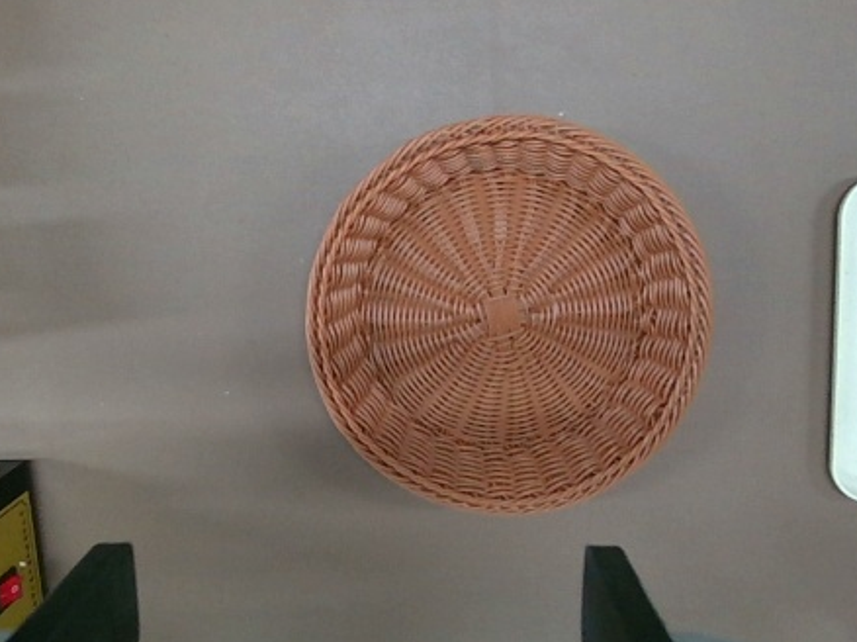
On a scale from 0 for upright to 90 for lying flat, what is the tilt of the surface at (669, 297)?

about 33°

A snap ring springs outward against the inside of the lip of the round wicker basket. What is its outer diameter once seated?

about 276 millimetres

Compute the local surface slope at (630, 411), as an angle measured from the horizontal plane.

about 46°

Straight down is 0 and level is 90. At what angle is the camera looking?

about 10°

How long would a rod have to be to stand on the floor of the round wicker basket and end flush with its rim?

about 47 millimetres

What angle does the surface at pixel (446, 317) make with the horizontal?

about 0°

